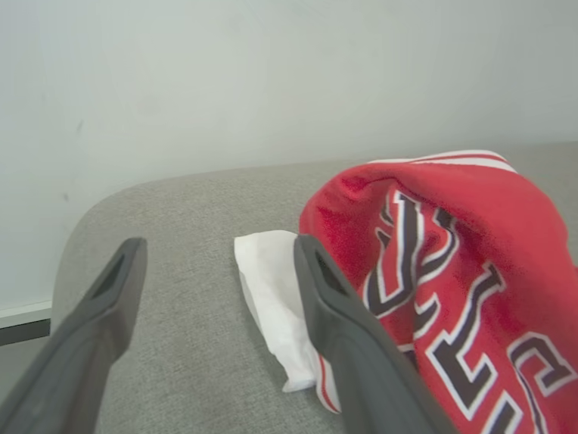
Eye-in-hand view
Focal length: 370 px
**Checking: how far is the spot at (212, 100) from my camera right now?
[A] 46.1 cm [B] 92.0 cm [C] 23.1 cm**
A

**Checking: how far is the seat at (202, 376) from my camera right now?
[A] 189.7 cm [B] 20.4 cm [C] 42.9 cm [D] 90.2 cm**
B

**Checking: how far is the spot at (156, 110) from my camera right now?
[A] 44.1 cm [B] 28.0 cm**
A

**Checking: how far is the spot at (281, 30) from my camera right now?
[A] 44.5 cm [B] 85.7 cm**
A

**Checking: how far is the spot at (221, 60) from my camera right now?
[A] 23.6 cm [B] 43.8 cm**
B

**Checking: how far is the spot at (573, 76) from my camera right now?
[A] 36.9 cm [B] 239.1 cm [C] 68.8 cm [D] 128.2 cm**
C

